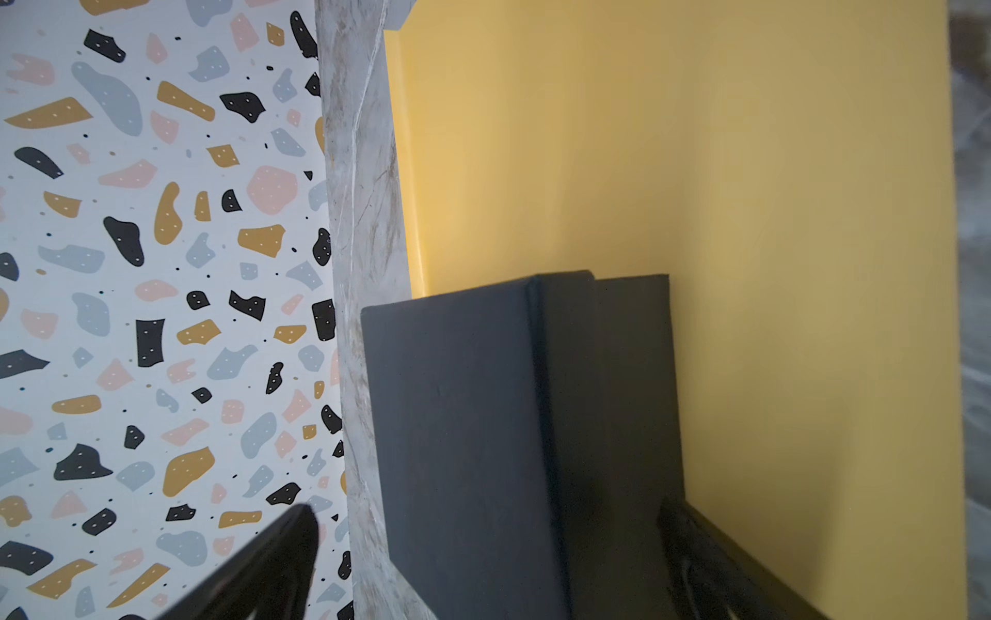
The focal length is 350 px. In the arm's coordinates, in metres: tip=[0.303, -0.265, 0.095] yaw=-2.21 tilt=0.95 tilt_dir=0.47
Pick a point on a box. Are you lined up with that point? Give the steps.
Box: at (456, 429)
Spot straight below the gripper: (503, 512)
Offset right in the image ≈ -0.023 m
Offset up in the image ≈ 0.015 m
Image right, in the arm's axes = (cos(yaw), sin(yaw)) = (cos(-2.21), sin(-2.21)) = (-0.597, -0.803)
Image up, in the arm's axes = (-sin(yaw), cos(yaw)) = (0.803, -0.597)
Move = offset right * image right + offset up * image up = -0.023 * (-0.597, -0.803) + 0.015 * (0.803, -0.597) = (0.026, 0.010) m
New position = tip + move = (0.303, -0.265) + (0.026, 0.010) = (0.329, -0.255) m
Distance to move = sqrt(0.026^2 + 0.010^2) = 0.028 m
Lined up (within 0.02 m)? 0.028 >= 0.02, so no
